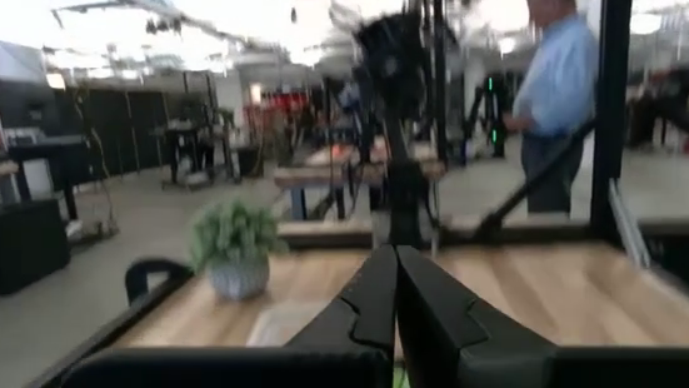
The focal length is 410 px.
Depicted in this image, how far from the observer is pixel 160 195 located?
5542mm

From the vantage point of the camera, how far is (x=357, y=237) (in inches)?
32.52

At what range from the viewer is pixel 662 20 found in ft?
13.560

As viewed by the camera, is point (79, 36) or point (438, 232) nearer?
point (438, 232)

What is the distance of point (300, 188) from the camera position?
6.446 feet

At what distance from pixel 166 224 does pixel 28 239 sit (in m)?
1.463

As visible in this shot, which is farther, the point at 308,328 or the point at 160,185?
the point at 160,185

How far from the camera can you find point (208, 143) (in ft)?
17.923

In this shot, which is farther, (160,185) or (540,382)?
(160,185)

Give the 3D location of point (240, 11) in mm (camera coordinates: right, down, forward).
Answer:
(-1275, -2245, 5055)

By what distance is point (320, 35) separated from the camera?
16.575 feet

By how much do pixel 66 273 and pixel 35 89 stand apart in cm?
186.3

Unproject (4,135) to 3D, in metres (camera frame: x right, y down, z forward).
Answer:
(-2.994, -0.513, 3.693)

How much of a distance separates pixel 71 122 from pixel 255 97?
2019 mm

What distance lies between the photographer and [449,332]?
62 millimetres

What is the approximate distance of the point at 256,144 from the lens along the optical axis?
541.0cm

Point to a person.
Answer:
(559, 80)

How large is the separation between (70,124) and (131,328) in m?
4.464
